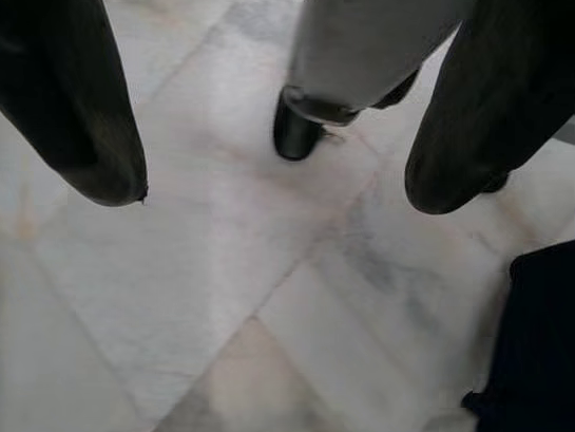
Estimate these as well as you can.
From where this photo was taken, how far away is point x=301, y=426? Use centimeters. Reply in plain English.
Answer: Around 62.6 cm.
the depth at point x=353, y=419? Use centimeters. Reply in plain English.
Answer: Around 63.0 cm.
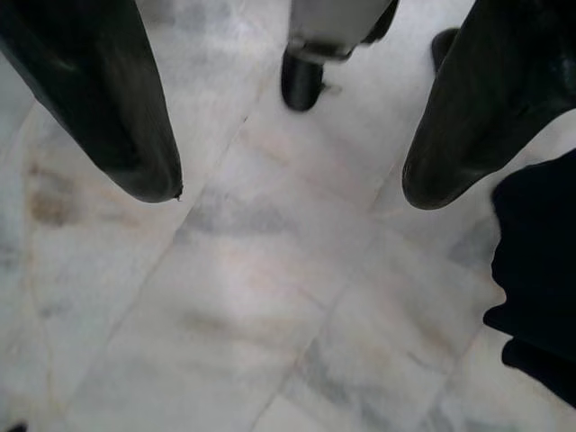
From where this photo was taken, how far away is point x=291, y=35? Use centimeters. Reply in plain English.
Answer: Around 32.4 cm.
the depth at point x=220, y=355? Use centimeters. Reply in plain English.
Answer: Around 68.2 cm.
